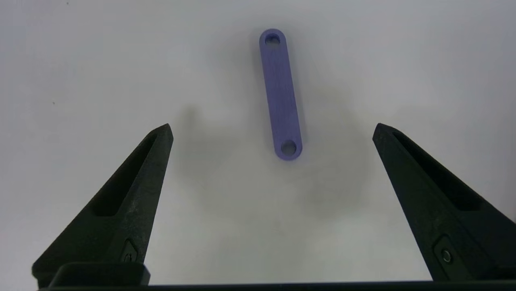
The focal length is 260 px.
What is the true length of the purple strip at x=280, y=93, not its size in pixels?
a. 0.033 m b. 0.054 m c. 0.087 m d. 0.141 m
c. 0.087 m
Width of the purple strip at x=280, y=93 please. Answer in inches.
0.7 in.
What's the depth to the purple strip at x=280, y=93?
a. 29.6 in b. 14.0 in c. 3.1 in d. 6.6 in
d. 6.6 in
